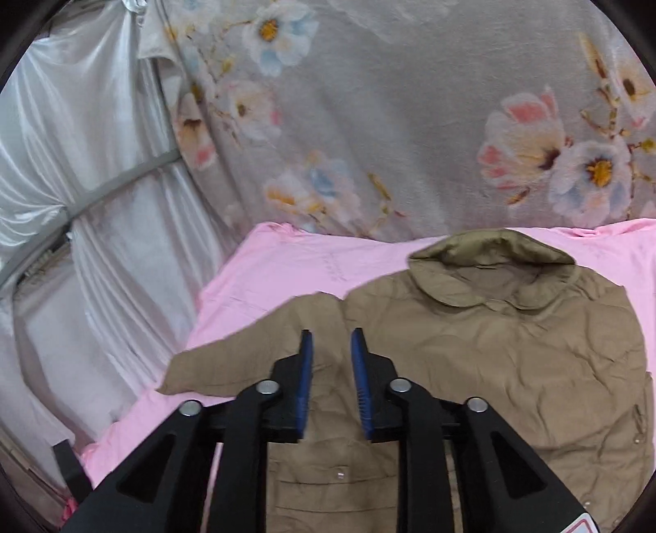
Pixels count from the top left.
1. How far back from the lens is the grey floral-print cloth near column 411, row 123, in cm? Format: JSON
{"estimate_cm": 35.6}
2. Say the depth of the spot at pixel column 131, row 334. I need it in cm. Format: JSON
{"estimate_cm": 44.5}
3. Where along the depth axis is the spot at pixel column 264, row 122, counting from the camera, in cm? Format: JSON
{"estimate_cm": 47.3}
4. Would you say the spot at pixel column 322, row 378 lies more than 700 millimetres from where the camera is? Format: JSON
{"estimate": false}
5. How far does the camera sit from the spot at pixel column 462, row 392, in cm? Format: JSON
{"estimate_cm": 22.6}
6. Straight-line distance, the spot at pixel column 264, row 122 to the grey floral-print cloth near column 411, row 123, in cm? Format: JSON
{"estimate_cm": 31.3}
